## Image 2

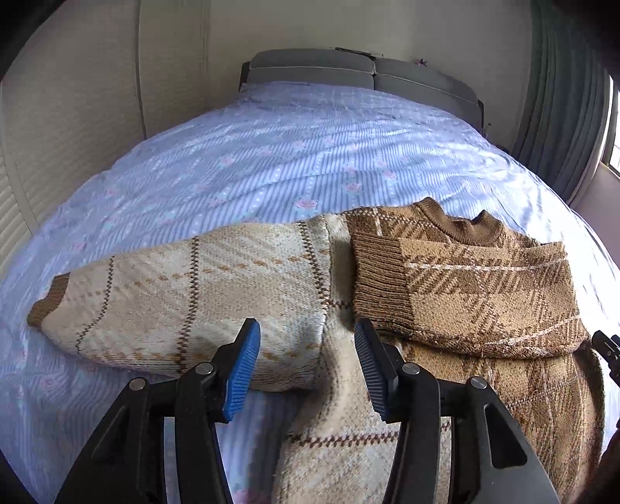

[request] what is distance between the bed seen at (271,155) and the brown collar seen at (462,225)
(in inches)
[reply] 12 inches
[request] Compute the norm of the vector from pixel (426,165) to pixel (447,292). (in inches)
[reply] 12 inches
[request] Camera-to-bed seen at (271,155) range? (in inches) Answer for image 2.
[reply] 14 inches
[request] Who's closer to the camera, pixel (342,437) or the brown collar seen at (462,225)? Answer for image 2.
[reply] pixel (342,437)
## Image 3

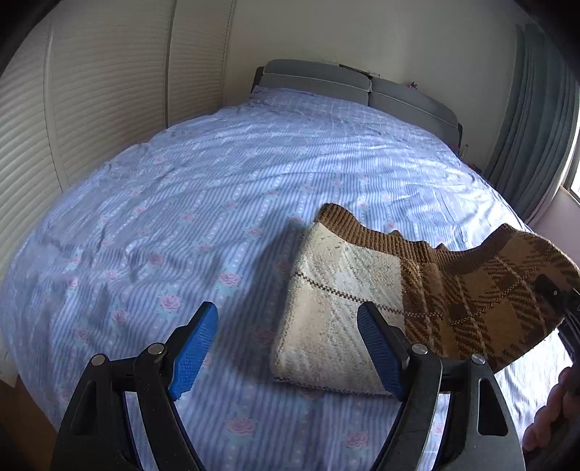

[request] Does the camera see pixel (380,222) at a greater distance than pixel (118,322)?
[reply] yes
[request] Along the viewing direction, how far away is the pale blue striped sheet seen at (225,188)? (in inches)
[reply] 14 inches
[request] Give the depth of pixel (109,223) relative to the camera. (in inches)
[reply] 11 inches
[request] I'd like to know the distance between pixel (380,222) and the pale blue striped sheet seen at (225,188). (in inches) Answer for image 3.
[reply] 10 inches
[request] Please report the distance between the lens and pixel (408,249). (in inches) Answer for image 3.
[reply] 11 inches
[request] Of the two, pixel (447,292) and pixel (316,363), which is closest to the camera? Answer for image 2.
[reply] pixel (316,363)
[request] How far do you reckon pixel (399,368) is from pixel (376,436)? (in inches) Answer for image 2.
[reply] 3 inches
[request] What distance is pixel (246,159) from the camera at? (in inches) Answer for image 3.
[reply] 18 inches
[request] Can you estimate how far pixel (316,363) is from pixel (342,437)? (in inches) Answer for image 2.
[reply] 2 inches
